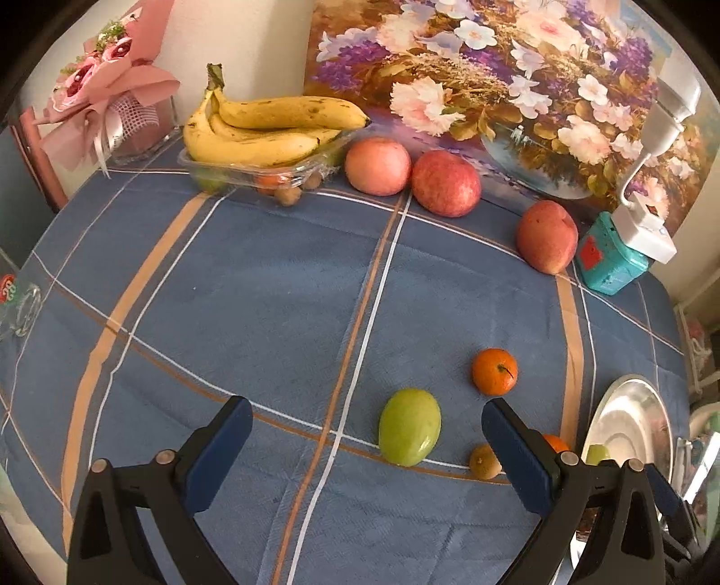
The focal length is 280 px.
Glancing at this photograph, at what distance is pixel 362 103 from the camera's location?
10.20 inches

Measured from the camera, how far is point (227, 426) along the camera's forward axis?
8.1 cm

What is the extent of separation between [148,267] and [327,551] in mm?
299

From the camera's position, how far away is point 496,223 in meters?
0.296

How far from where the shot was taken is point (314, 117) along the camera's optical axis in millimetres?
217

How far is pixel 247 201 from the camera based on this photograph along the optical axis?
266mm

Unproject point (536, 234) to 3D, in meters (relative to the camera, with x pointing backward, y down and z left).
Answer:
(-0.240, -0.085, -0.180)

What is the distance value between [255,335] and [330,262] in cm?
9.1

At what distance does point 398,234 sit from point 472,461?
0.694 feet

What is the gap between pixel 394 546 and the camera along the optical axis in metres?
0.142

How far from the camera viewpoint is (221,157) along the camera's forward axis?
219 mm

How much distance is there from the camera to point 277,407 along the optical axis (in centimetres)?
18.1

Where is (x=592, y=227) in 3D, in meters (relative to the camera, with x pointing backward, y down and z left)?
(-0.257, -0.117, -0.299)

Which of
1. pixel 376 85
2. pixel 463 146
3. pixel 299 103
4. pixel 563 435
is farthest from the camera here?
pixel 463 146

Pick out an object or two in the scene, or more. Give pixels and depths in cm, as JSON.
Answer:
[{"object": "cloth", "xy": [420, 315], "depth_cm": 22.5}]

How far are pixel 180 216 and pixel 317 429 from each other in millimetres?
274

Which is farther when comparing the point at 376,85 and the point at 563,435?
the point at 376,85
